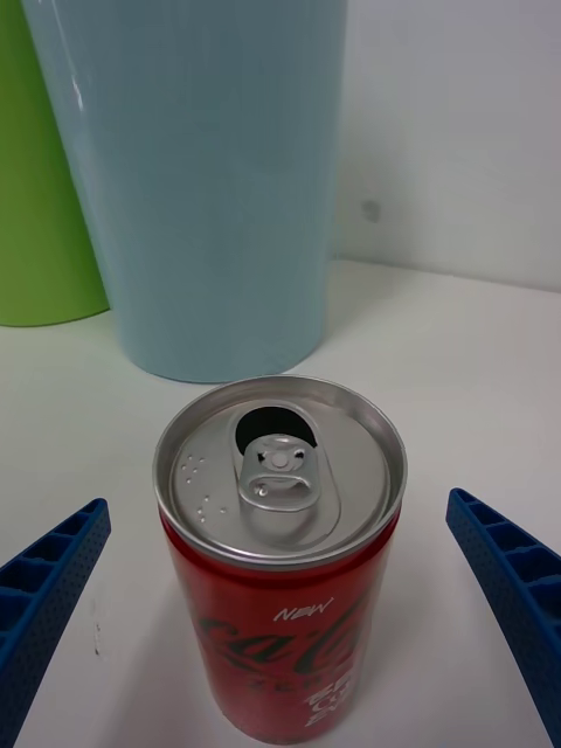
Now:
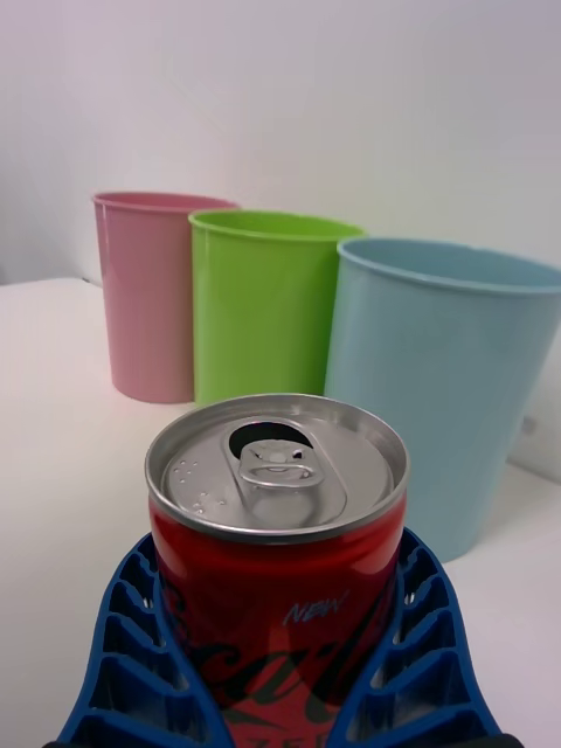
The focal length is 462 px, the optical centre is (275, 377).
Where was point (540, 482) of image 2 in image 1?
[395, 272]
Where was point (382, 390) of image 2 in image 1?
[113, 130]
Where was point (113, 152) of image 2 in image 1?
out of view
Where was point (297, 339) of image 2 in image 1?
[23, 121]
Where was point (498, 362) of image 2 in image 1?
[255, 33]
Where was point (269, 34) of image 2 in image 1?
out of view
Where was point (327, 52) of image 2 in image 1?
out of view
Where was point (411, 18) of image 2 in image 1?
out of view
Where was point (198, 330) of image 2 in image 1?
out of view
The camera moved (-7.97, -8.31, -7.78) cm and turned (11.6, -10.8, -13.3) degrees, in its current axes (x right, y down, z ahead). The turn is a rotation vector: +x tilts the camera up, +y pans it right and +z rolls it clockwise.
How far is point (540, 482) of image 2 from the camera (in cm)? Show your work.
Same point in image 1: (395, 272)
Lens distortion: small
With the camera's turn undone = (395, 272) rotated by (-11.6, 10.8, 13.3) degrees = (502, 405)
Disparity in y = 405 - 482 = -77 px
Pixels from centre = 405 - 377 = 28 px
Depth = (focal length · move down - pixels from centre · move ahead) / disparity = (462 · (-8.31) - 28 · (-7.78)) / (-77) = (-3839.22 - (-217.84)) / (-77) = -3621.38 / (-77) = 47.0 cm
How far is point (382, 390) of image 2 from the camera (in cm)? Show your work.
Same point in image 1: (113, 130)
Lens distortion: small
With the camera's turn undone = (113, 130) rotated by (-11.6, 10.8, 13.3) degrees = (258, 229)
Disparity in y = 229 - 390 = -161 px
Pixels from centre = 229 - 377 = -148 px
Depth = (focal length · move down - pixels from centre · move ahead) / disparity = (462 · (-8.31) - (-148) · (-7.78)) / (-161) = (-3839.22 - 1151.44) / (-161) = -4990.66 / (-161) = 31.0 cm
